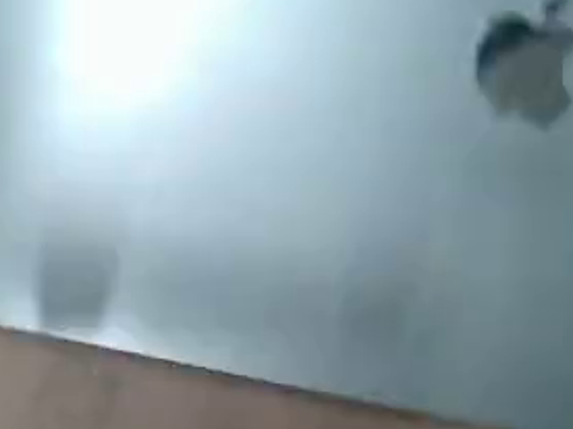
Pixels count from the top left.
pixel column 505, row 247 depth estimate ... 25 cm
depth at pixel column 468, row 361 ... 26 cm
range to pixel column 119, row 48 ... 24 cm
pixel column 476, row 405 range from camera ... 26 cm
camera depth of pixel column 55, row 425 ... 24 cm
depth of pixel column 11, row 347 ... 24 cm
